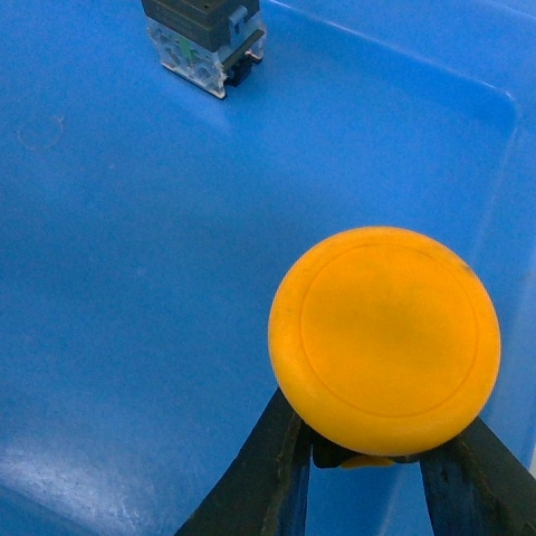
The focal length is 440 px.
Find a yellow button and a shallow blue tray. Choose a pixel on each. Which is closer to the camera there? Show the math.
Yellow button: at (384, 332), depth ≈ 7.3 cm
Shallow blue tray: at (139, 211), depth ≈ 16.3 cm
Comparison: 7.3 < 16.3
Answer: yellow button
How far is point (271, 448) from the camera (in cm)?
6.9
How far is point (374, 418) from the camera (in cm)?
6.8
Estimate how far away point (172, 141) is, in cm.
17.6
